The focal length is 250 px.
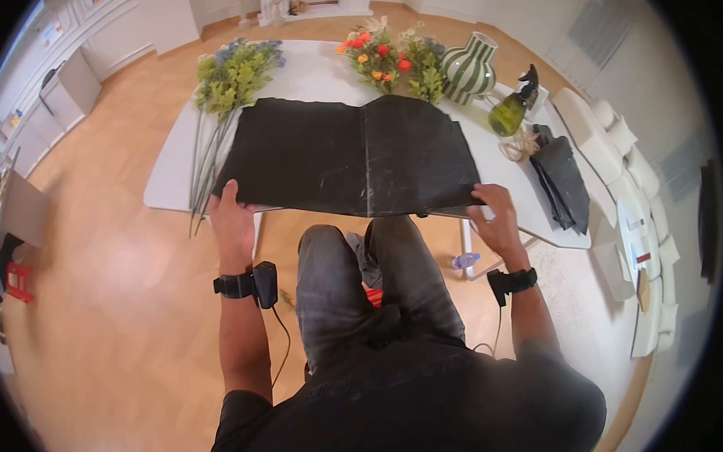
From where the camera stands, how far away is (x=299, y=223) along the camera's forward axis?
1.163 metres

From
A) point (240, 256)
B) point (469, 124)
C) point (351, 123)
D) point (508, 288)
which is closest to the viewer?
point (240, 256)

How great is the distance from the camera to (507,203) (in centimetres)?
38.2

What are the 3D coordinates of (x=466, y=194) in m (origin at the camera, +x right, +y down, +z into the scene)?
(0.202, -0.059, 0.438)

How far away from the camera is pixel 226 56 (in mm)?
446

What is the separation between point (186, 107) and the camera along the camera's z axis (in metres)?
0.429

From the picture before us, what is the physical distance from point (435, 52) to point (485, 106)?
21.0cm

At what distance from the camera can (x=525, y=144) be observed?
53.8 cm

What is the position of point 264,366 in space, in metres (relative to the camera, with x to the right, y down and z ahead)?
(-0.154, 0.231, 0.329)

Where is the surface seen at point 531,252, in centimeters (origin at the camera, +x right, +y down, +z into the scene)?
(110.6, 17.6, 130.5)

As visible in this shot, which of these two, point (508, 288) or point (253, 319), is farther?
point (508, 288)

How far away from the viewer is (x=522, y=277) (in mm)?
353

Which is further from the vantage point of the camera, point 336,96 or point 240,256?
point 336,96

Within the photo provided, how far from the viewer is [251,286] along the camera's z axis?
1.094 feet

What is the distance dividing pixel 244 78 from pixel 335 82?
8.54 inches

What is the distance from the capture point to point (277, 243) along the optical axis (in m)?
1.098

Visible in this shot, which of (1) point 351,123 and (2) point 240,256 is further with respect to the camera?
(1) point 351,123

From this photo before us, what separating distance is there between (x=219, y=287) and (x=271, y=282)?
82 millimetres

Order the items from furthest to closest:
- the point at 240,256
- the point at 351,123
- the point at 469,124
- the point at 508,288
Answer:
the point at 469,124, the point at 351,123, the point at 508,288, the point at 240,256

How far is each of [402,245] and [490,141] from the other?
360 mm

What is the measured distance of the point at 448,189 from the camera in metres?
0.429

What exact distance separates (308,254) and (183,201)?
0.288 m

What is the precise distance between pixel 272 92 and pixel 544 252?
70.90 inches
